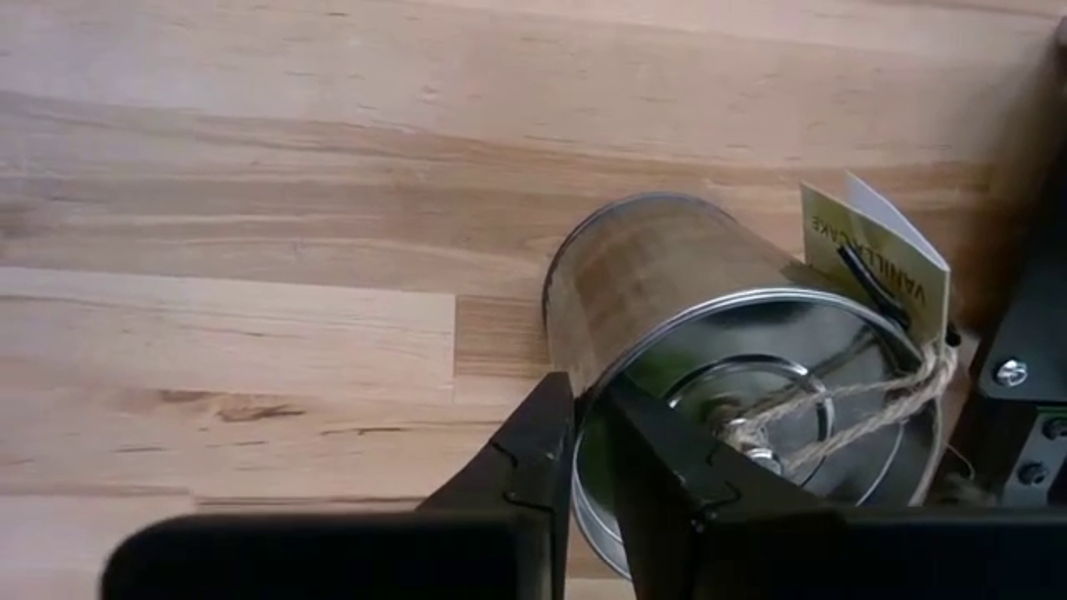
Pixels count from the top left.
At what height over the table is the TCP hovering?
6.8 cm
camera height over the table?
16.2 cm
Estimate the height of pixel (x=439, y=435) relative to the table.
0.0 cm
